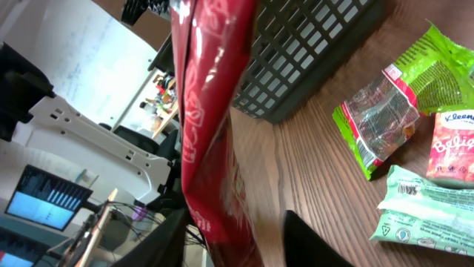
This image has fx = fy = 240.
Operator: A hand reaching in from which edge of the photo is more likely to knock the basket at (312, 30), left or right?
Robot: Right
Operator: Suppose the planner flips the frame vertically. Which side, left or right, holds the green plastic snack packet at (426, 218)?
Robot: Right
